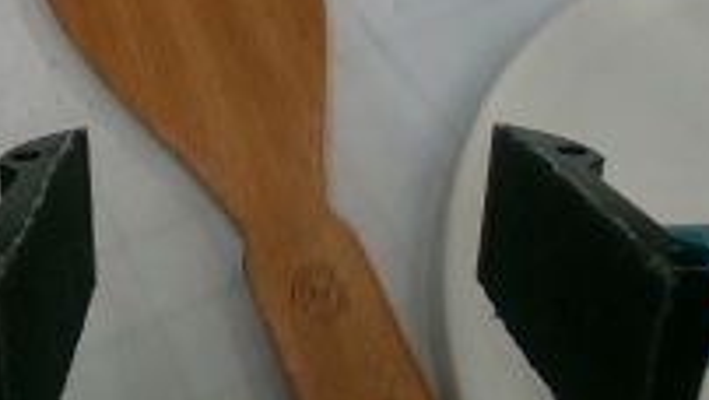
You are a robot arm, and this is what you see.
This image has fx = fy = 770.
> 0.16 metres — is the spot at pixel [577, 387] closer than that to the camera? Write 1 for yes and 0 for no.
1
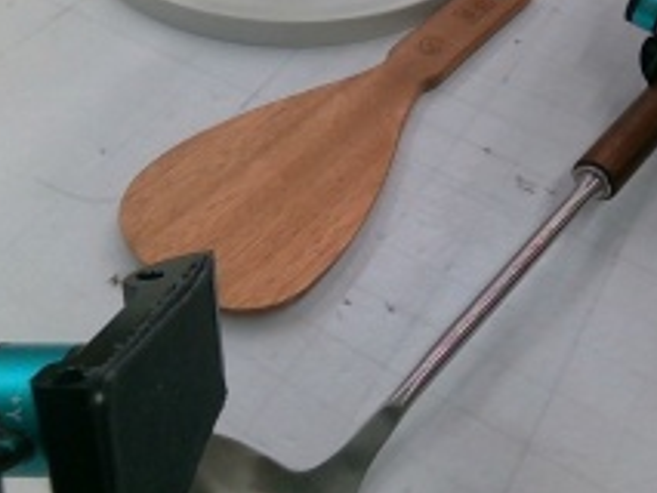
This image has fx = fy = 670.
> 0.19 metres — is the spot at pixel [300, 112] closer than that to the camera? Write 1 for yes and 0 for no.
0
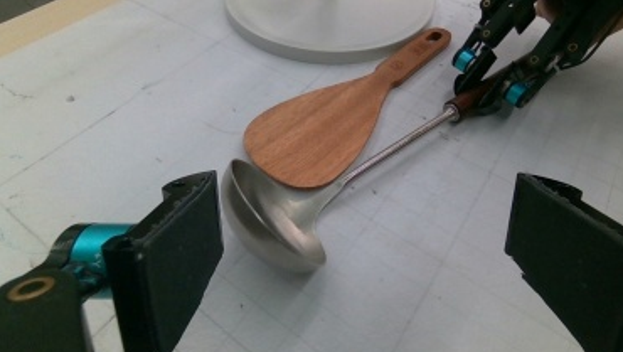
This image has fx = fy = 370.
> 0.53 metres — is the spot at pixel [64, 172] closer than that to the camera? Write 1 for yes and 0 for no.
1
